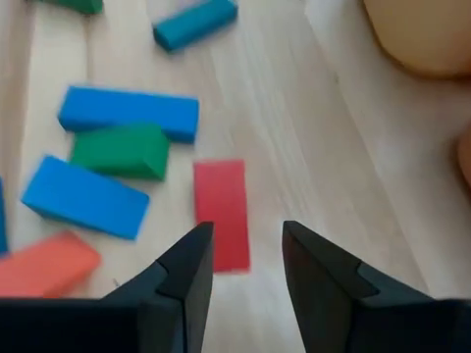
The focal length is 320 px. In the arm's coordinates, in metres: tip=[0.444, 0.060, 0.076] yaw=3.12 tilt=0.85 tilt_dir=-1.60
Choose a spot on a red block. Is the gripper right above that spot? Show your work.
Red block: pixel (219, 175)
Going straight down, the gripper lands at: (237, 275)
Gap right in the picture: about -0.010 m
Gap up in the picture: about 0.052 m
Picture right, in the arm's axes = (cos(yaw), sin(yaw)) = (cos(3.12), sin(3.12)) = (-1.000, 0.022)
Picture up, in the arm's axes = (-sin(yaw), cos(yaw)) = (-0.022, -1.000)
Move = gap right * picture right + gap up * picture up = -0.010 * (-1.000, 0.022) + 0.052 * (-0.022, -1.000) = (0.009, -0.052) m
Goal = tip + move = (0.444, 0.060) + (0.009, -0.052) = (0.453, 0.008) m
Distance to move = sqrt(0.009^2 + (-0.052)^2) = 0.053 m
Lined up (within 0.02 m)? 0.053 >= 0.02, so no
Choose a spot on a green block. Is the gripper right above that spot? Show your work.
Green block: pixel (123, 151)
Going straight down, the gripper lands at: (237, 275)
Gap right in the picture: about -0.069 m
Gap up in the picture: about 0.071 m
Picture right, in the arm's axes = (cos(yaw), sin(yaw)) = (cos(3.12), sin(3.12)) = (-1.000, 0.022)
Picture up, in the arm's axes = (-sin(yaw), cos(yaw)) = (-0.022, -1.000)
Move = gap right * picture right + gap up * picture up = -0.069 * (-1.000, 0.022) + 0.071 * (-0.022, -1.000) = (0.067, -0.073) m
Goal = tip + move = (0.444, 0.060) + (0.067, -0.073) = (0.511, -0.013) m
Distance to move = sqrt(0.067^2 + (-0.073)^2) = 0.099 m
Lined up (within 0.02 m)? 0.099 >= 0.02, so no
